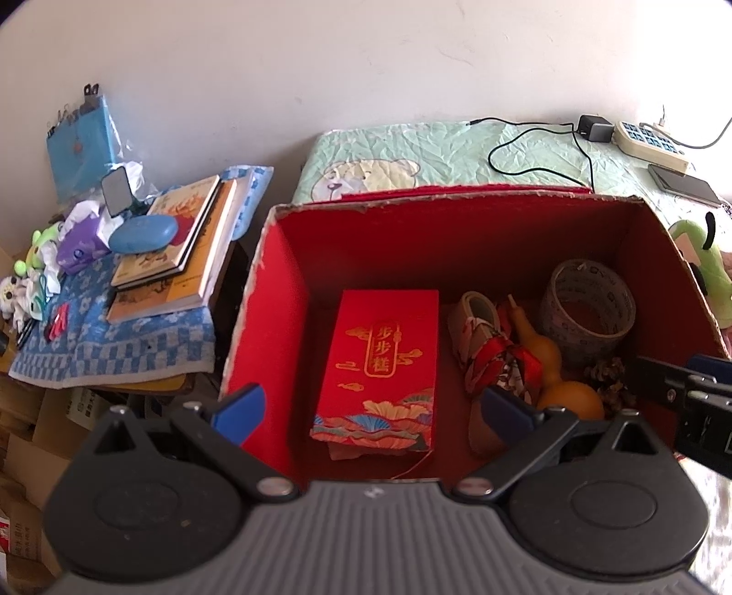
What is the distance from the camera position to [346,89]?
51.5cm

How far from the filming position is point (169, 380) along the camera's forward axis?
33.2cm

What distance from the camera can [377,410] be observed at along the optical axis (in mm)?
226

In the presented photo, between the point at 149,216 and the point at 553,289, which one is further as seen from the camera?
the point at 149,216

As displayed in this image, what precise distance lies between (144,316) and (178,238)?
0.12 metres

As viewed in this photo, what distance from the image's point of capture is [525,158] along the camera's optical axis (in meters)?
0.47

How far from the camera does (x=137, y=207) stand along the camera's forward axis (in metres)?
0.54

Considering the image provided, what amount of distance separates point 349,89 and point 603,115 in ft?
1.68

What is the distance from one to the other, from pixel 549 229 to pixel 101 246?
0.71m

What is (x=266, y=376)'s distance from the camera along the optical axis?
0.20 m

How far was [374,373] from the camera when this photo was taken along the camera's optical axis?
0.24 m

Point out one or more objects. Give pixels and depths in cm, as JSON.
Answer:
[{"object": "bench", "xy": [115, 353], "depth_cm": 35.7}]

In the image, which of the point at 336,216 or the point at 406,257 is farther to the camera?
the point at 406,257

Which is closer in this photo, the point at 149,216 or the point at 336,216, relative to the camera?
the point at 336,216

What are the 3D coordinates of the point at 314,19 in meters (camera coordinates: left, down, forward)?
(0.101, -0.464, 0.404)

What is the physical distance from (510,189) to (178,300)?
380 mm

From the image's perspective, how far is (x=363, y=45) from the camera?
0.45 metres

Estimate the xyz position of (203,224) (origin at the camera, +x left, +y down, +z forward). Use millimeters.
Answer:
(258, -118, 452)
